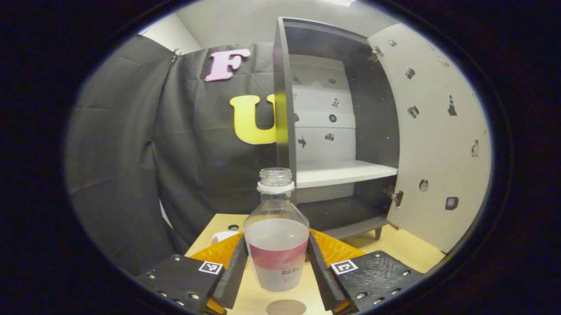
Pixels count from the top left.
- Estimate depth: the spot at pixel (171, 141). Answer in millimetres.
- 645 millimetres
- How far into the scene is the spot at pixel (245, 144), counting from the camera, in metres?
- 0.727 metres
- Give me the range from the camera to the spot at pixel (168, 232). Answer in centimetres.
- 56.3 centimetres
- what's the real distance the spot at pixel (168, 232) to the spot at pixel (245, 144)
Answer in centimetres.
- 80.1 centimetres
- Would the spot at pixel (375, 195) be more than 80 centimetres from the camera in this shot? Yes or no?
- No
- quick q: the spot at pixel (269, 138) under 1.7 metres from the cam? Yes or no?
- Yes
